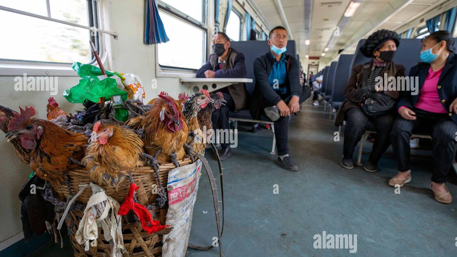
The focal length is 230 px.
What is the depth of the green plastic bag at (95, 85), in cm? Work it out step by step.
Endpoints: (63, 93), (127, 93)
Actual size: about 35.0 cm
Apparent size = 127 - 63 = 64 px
Distance from the camera = focal length * actual size / apparent size = 230 * 35.0 / 64 = 125.8 cm
